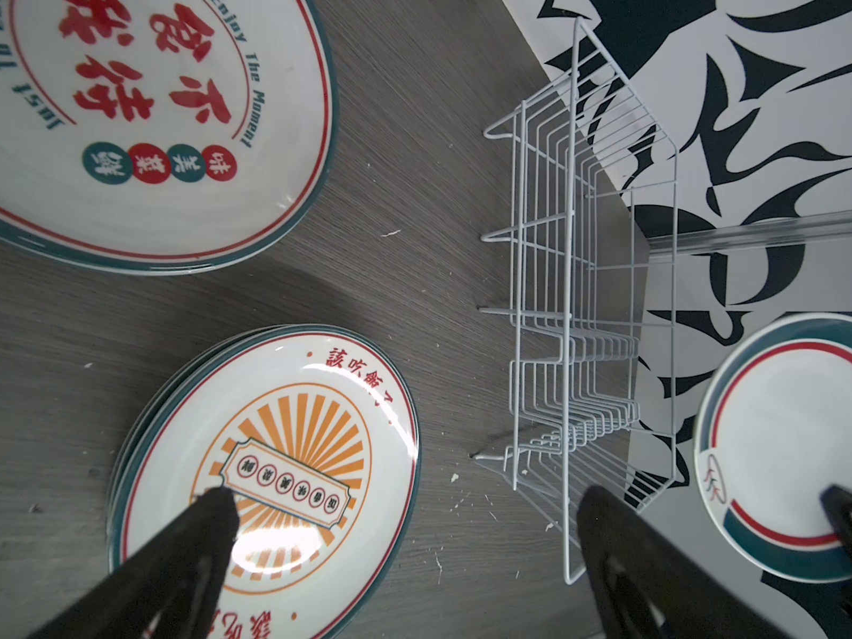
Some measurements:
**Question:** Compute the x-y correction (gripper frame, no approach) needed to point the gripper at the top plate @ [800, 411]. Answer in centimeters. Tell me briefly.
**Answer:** Shift 30.2 cm right and 9.9 cm down.

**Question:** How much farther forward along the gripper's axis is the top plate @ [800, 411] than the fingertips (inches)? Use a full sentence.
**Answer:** In the pointing direction, the distance still to close between the jaws and the top plate @ [800, 411] is 5.7 in.

